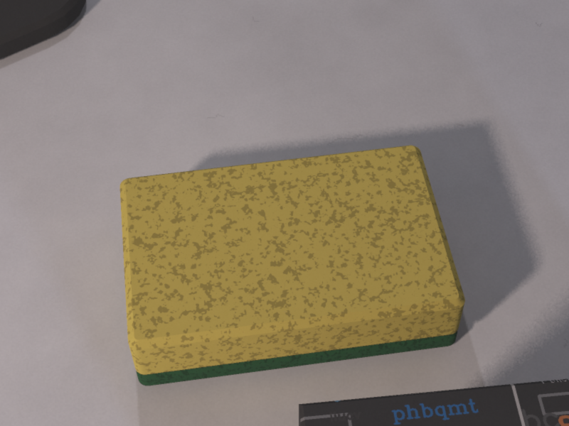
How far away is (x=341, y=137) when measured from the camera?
1.151ft

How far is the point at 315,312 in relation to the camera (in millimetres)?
278

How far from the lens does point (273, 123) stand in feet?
1.165

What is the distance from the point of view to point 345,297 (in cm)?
28.1

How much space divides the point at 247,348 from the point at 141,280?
3.6 centimetres

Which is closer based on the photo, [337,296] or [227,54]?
[337,296]

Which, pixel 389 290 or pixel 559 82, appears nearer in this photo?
pixel 389 290

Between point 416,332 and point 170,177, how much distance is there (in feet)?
0.293

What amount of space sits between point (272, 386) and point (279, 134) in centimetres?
10.0

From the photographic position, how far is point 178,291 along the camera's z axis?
28.3 centimetres

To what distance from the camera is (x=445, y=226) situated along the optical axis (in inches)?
12.84

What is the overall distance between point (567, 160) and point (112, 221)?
157 millimetres

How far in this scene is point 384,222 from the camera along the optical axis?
0.297m

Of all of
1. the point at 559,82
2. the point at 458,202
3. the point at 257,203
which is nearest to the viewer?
the point at 257,203

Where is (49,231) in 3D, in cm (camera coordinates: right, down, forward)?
(-7.8, 0.6, 32.7)

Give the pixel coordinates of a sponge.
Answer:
(285, 265)

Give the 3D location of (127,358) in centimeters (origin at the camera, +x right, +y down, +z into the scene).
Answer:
(-4.7, 4.4, 29.8)

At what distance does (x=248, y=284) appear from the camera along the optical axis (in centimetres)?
28.4
